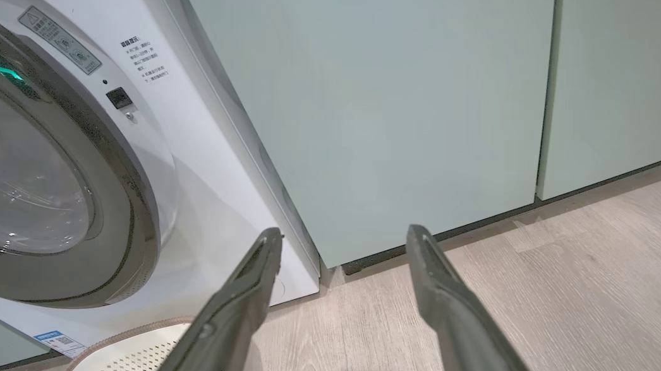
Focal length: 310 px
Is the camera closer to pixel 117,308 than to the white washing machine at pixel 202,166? no
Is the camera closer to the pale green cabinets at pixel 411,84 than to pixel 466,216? yes
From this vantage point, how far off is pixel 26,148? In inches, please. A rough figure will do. 16
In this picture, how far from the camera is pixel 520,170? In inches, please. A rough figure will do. 21
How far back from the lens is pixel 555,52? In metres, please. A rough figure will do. 0.41
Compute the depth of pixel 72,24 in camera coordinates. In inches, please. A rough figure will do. 13
